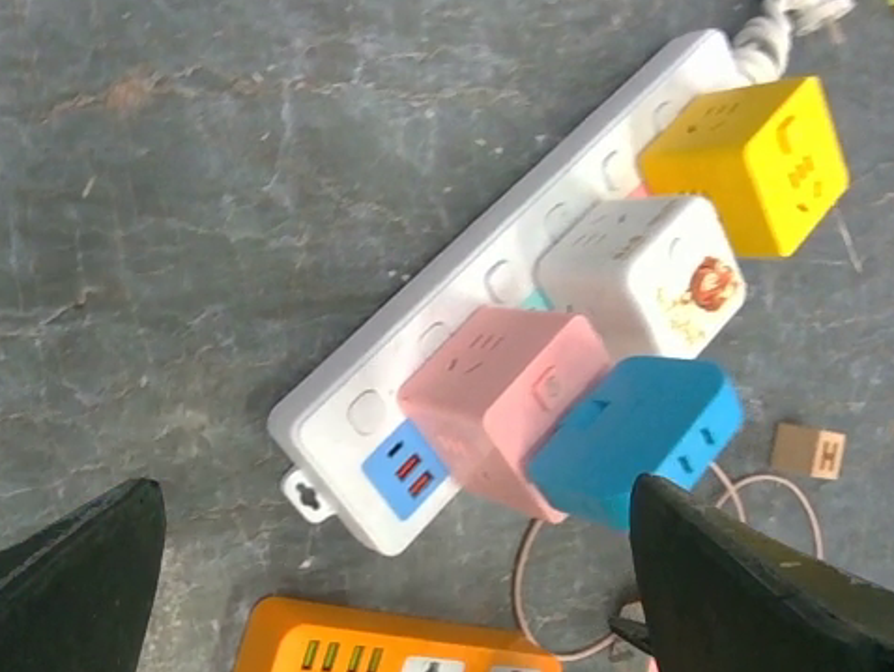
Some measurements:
In a horizontally flipped copy of this image, which side of the yellow cube seen at 745,152 would the white power strip be on, right or left? right
Suppose the yellow cube seen at 745,152 is rotated so it points at the white power strip. Does it then point right or left in the camera's view? left
